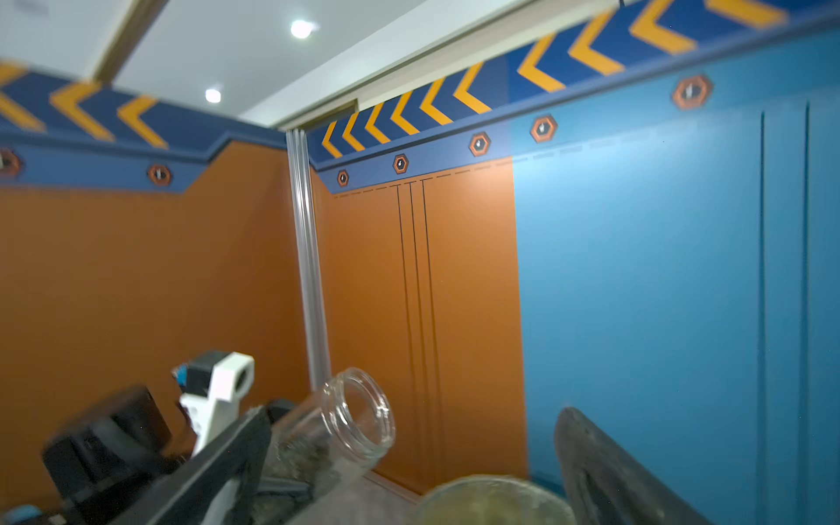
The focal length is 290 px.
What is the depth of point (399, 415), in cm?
80.6
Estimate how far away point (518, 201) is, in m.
0.565
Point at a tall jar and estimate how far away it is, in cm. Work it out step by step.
Location: (322, 462)
Opposite edges: (287, 414), (342, 486)
Size in the image = sqrt((342 - 287)**2 + (486 - 414)**2) = 91 px
Actual size ~ 8.1 cm
Distance = focal length * actual size / size in the image = 290 * 8.1 / 91 = 25.8 cm
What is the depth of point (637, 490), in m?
0.064
